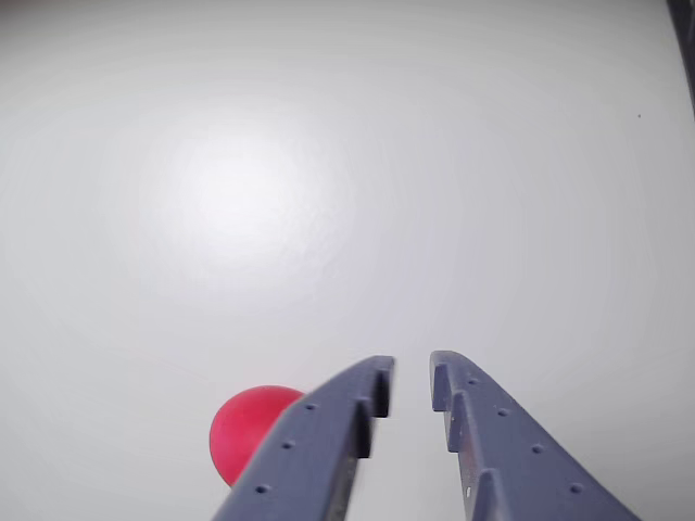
Operator: Please report the distance between the lens and the surface at column 649, row 264.
Robot: around 31.4 cm
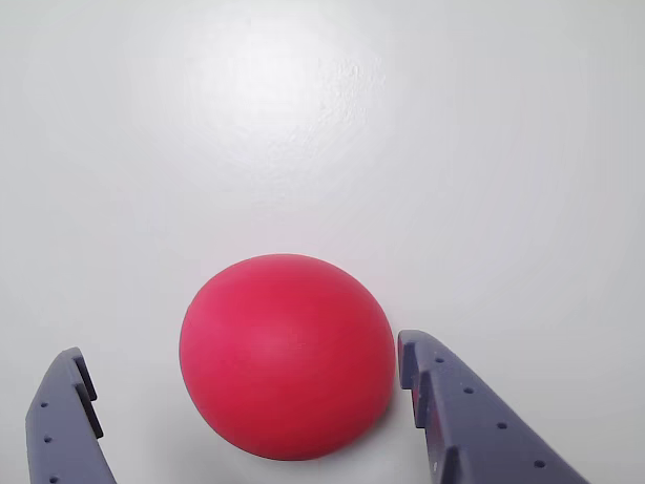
Operator: Please report the distance between the lens and the surface at column 535, row 62.
Robot: around 20.1 cm
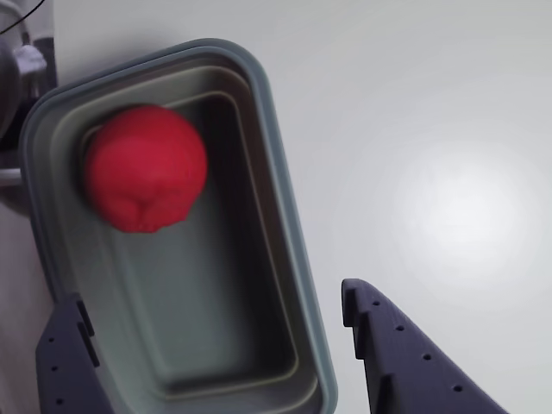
Operator: Please report the distance between the lens and the surface at column 104, row 211.
Robot: around 18.5 cm
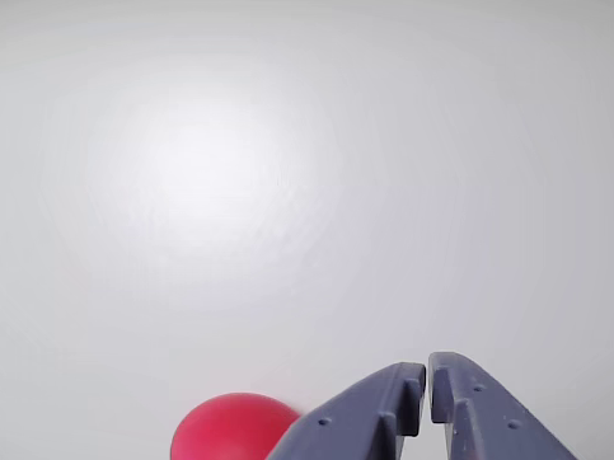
Operator: Please report the distance between the lens and the surface at column 577, row 6.
Robot: around 31.9 cm
